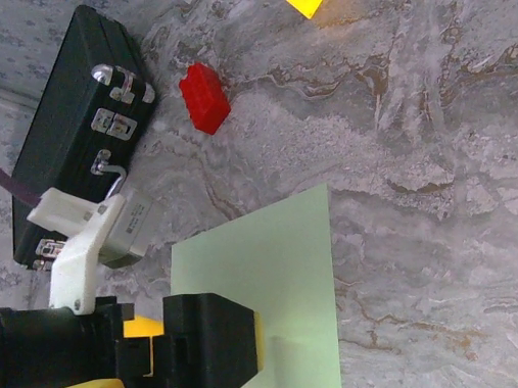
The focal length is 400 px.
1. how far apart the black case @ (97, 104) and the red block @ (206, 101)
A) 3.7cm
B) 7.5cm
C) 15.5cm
C
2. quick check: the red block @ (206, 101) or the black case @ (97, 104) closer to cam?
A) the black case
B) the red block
B
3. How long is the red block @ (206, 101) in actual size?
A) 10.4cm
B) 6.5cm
B
